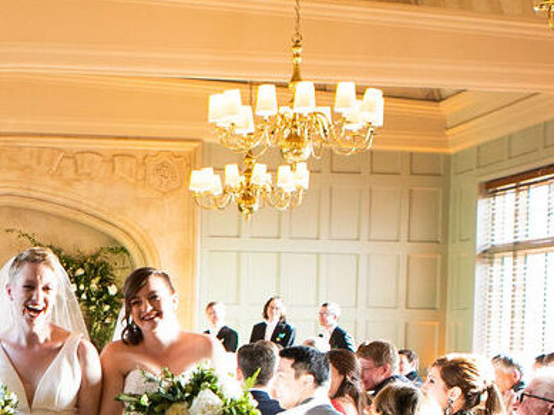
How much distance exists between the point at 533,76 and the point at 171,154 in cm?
482

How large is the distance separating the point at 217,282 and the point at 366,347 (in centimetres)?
688

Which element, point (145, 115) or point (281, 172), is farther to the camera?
point (145, 115)

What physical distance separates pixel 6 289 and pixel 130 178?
9670 mm

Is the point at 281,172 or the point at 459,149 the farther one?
the point at 459,149

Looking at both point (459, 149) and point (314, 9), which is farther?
point (459, 149)

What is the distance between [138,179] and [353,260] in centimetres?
274

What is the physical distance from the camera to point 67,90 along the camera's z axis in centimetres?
1308

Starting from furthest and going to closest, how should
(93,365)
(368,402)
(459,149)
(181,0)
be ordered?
1. (459,149)
2. (181,0)
3. (368,402)
4. (93,365)

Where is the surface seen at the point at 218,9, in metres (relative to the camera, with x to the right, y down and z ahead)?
(-0.50, -1.64, 9.51)

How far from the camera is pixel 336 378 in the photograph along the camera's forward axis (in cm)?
494

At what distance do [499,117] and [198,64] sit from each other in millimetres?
4260

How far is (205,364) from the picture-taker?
145 inches

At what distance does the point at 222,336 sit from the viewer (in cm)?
1165

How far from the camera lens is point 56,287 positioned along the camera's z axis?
12.5 ft

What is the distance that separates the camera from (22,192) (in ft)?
43.2

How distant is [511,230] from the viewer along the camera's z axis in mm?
12601

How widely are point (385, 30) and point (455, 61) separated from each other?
65cm

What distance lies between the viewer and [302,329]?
13405 mm

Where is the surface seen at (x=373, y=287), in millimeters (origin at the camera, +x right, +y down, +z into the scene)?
(1141, 968, 13654)

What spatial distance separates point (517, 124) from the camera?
1216cm

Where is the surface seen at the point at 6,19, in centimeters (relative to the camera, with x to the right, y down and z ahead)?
(-223, -157, 923)

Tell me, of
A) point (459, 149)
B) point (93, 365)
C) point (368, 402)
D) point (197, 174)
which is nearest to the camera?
point (93, 365)
